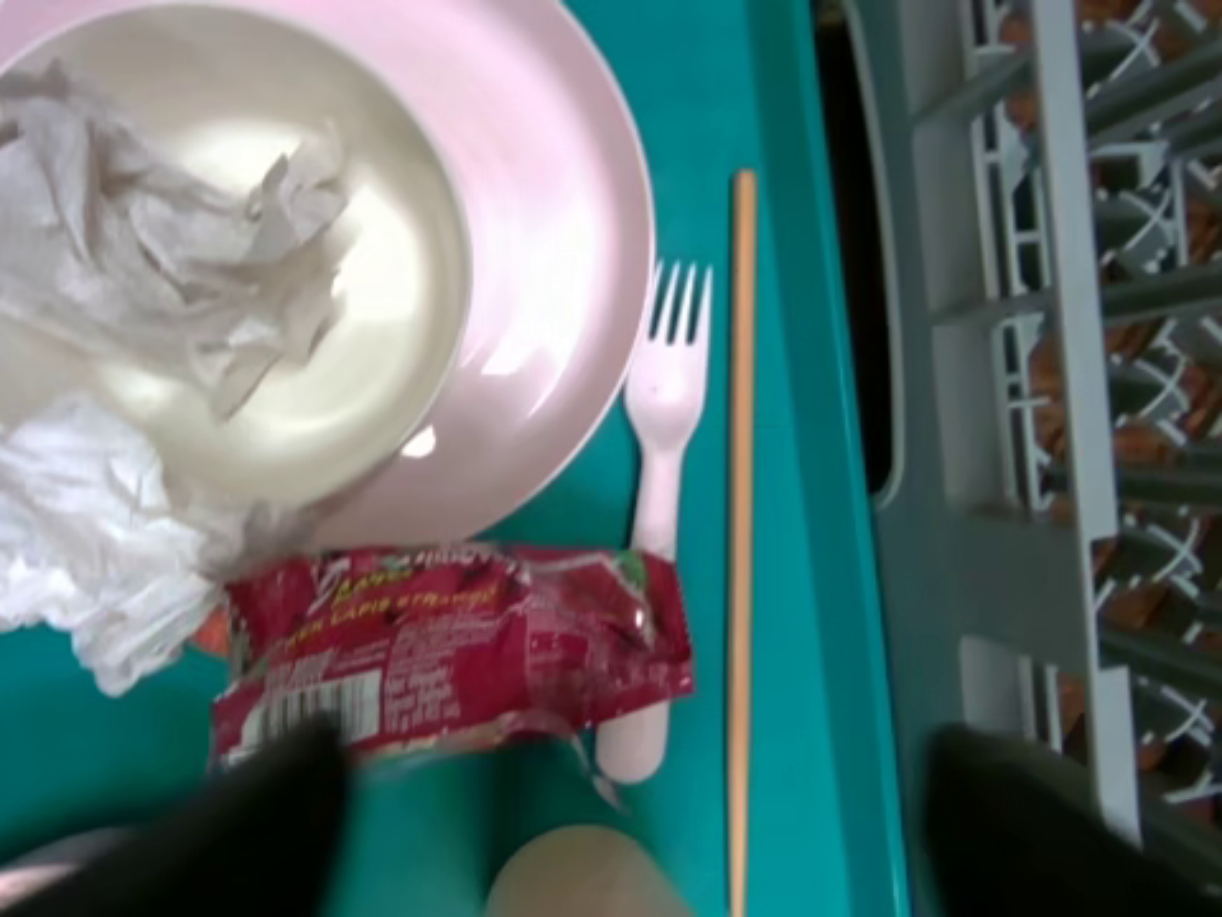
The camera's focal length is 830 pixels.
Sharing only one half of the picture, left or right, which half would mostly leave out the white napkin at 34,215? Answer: Right.
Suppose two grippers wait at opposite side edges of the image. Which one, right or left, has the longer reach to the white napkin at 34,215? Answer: Right.
